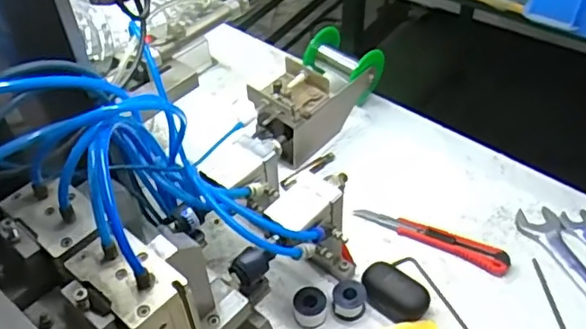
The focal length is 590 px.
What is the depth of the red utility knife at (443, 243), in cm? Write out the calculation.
Opposite edges: (359, 209), (507, 271)
Real size across the view ≈ 15.9 cm
Apparent size = √((507 - 359)² + (271 - 209)²) = 160 px
Depth = focal length · real size / apparent size = 590 · 15.9 / 160 = 58.6 cm
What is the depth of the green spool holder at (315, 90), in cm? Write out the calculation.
Opposite edges: (272, 138), (377, 49)
Real size across the view ≈ 16.0 cm
Apparent size = √((377 - 272)² + (138 - 49)²) = 138 px
Depth = focal length · real size / apparent size = 590 · 16.0 / 138 = 68.4 cm
